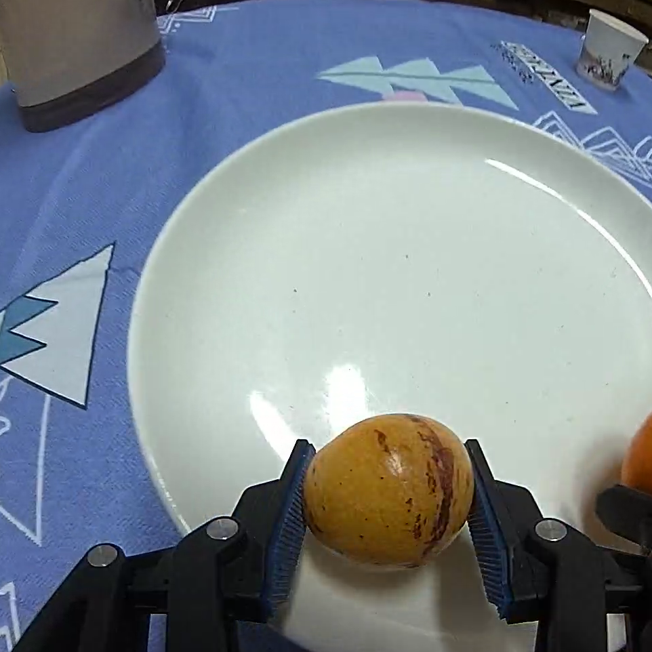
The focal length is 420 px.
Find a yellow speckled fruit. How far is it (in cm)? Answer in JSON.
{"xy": [388, 493], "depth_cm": 8.5}
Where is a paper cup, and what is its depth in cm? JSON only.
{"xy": [614, 43], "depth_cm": 30.9}
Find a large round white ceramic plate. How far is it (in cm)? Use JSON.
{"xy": [448, 263], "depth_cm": 18.5}
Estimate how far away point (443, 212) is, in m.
0.20
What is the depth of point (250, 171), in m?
0.17
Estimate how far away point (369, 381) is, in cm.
15.4
